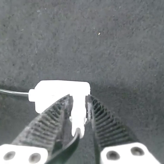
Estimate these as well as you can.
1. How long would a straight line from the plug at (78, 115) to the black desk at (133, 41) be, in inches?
I get 3.2 in.
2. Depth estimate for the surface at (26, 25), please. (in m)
The depth is 0.141 m.
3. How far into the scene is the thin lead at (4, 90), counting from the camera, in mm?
The depth is 157 mm.
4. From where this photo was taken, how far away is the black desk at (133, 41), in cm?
Its depth is about 13.7 cm.
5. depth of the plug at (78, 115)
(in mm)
It's roughly 117 mm from the lens.
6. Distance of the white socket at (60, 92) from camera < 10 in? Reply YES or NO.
YES
